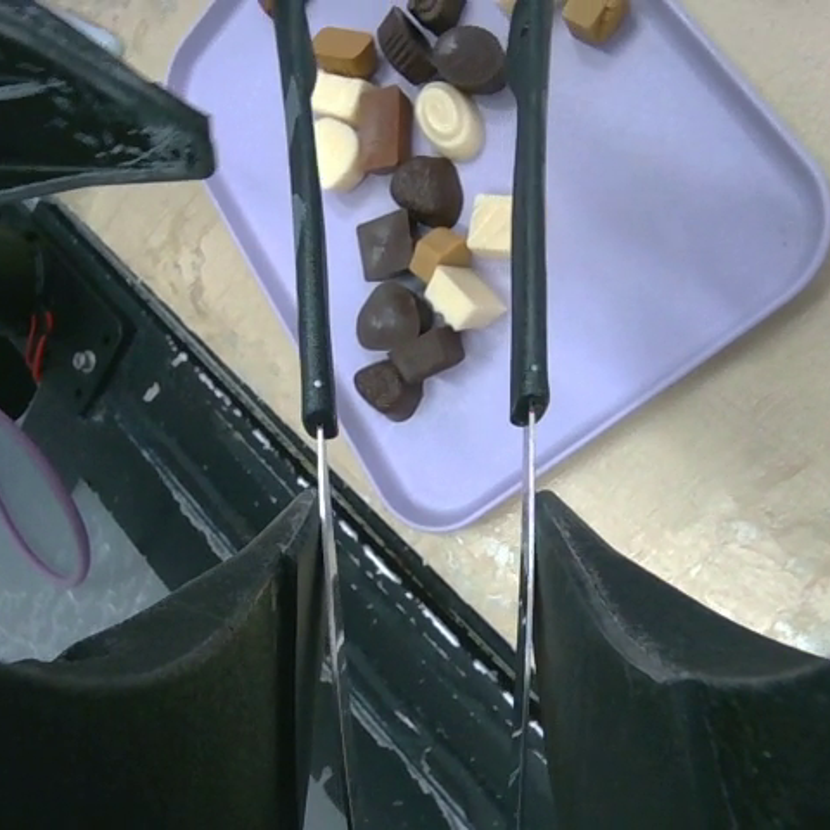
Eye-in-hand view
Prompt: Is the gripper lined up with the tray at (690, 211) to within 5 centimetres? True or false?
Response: False.

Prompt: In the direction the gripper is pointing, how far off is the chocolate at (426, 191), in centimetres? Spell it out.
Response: Twenty centimetres.

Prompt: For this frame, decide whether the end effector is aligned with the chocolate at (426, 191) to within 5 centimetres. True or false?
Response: False.

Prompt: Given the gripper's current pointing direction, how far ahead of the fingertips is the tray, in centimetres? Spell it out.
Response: Sixteen centimetres.

